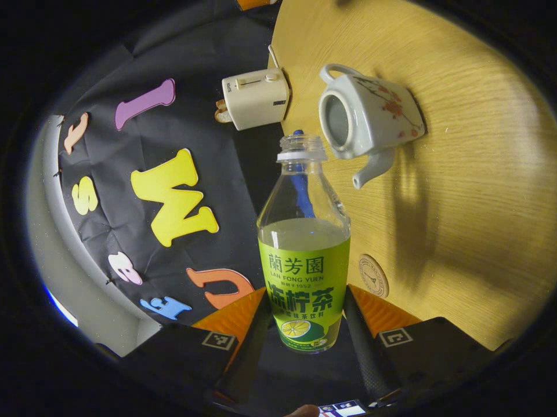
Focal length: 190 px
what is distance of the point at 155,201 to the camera 65.1 cm.
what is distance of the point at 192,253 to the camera 72.5 cm.
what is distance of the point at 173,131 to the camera 60.6 cm.
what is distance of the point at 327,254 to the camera 9.9 cm.
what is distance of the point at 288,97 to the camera 38.8 cm.
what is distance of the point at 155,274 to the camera 74.6 cm.
